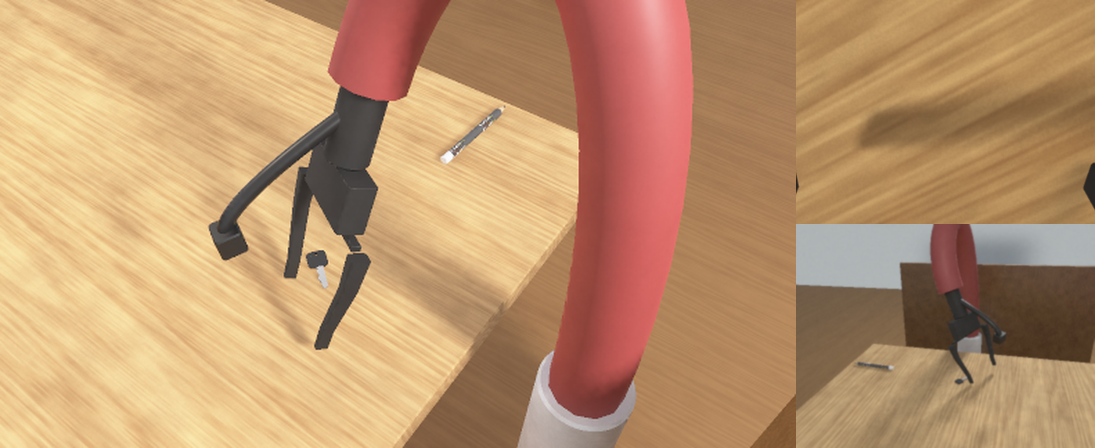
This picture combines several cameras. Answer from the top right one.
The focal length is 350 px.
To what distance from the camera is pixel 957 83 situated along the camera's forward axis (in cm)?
12.8

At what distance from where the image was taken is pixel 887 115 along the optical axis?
0.132 metres

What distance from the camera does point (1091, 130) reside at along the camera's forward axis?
0.424 feet

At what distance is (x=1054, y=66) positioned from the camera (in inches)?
4.91

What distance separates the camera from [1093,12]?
4.71 inches

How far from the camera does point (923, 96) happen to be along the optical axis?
0.425 feet
